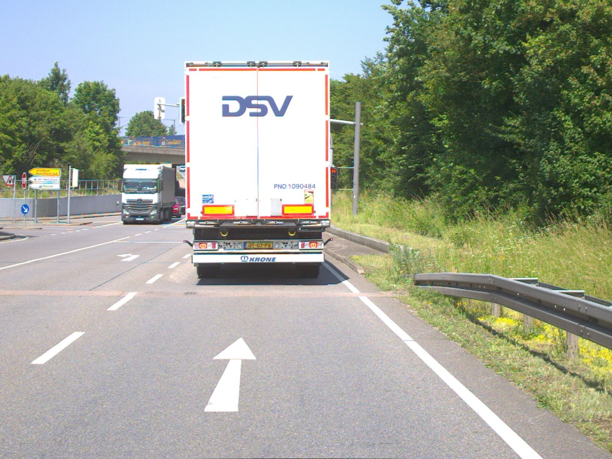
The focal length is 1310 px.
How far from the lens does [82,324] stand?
1581cm

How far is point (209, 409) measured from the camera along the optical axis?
31.4 ft

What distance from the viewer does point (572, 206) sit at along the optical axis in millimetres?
29176

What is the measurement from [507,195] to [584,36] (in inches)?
244

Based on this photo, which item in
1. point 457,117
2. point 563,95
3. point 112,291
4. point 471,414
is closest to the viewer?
point 471,414

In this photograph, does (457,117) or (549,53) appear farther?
(457,117)

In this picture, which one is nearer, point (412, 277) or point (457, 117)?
point (412, 277)

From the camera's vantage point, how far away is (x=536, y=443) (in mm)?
8214

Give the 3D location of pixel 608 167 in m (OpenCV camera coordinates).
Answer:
(6.32, -1.29, 27.41)

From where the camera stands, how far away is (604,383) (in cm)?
1055

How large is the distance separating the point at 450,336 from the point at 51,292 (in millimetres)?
8531

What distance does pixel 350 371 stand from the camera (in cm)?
1173

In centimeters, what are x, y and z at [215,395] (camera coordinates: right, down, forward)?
(-71, 129, 1026)

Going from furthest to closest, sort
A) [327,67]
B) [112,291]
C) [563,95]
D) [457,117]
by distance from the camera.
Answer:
[457,117], [563,95], [327,67], [112,291]

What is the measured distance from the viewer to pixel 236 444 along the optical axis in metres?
8.22

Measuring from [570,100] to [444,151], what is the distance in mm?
19533

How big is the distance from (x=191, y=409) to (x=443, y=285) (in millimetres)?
10891

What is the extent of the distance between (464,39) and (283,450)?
1242 inches

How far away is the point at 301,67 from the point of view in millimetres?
22780

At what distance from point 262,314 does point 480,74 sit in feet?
77.4

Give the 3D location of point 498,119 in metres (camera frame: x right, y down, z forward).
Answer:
(5.79, -3.28, 39.52)

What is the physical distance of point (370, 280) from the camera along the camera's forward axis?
82.6 feet

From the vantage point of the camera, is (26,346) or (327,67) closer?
(26,346)
